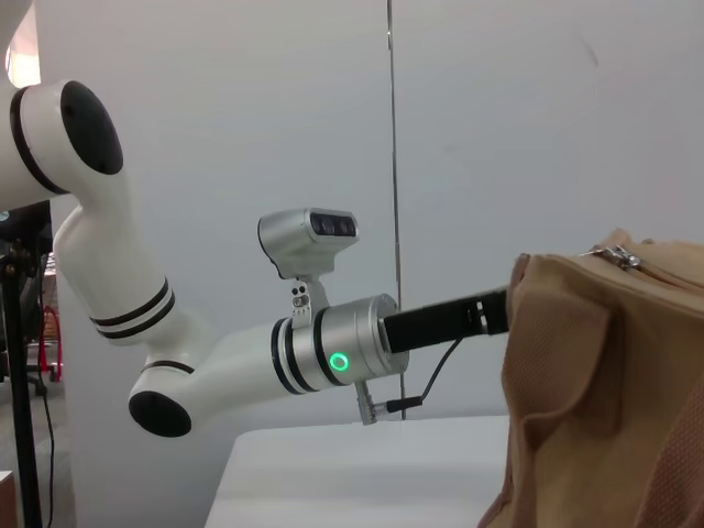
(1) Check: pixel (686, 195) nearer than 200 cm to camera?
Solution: Yes
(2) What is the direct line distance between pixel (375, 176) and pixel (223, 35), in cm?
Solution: 23.2
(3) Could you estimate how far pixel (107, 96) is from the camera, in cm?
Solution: 75.8
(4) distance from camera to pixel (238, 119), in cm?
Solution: 76.6
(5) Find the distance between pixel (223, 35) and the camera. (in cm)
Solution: 75.4
